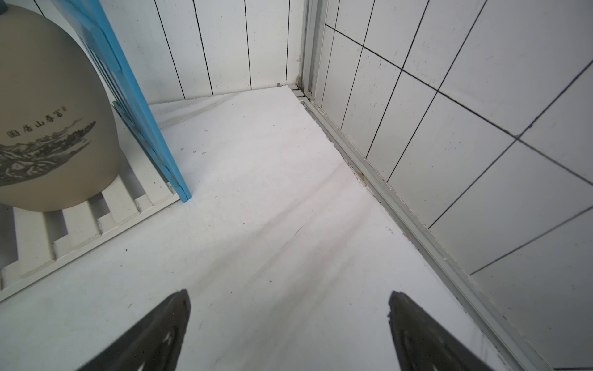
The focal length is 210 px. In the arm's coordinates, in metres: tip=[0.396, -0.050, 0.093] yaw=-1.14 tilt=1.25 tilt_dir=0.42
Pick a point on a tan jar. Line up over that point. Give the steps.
Tan jar: at (48, 113)
Spot straight below the gripper: (285, 341)
Offset right in the image ≈ -0.161 m
Offset up in the image ≈ 0.097 m
Image right, in the arm's axes = (cos(yaw), sin(yaw)) = (cos(-1.14), sin(-1.14)) = (0.418, -0.909)
Image up, in the arm's axes = (-sin(yaw), cos(yaw)) = (0.909, 0.418)
Move = offset right · image right + offset up · image up = -0.161 · (0.418, -0.909) + 0.097 · (0.909, 0.418) = (0.021, 0.187) m
Target = tip + move = (0.396, -0.050) + (0.021, 0.187) = (0.417, 0.137) m
Length of the move = √(0.021² + 0.187²) = 0.188 m
Lined up to begin with (within 0.02 m)? 0.188 ≥ 0.02, so no
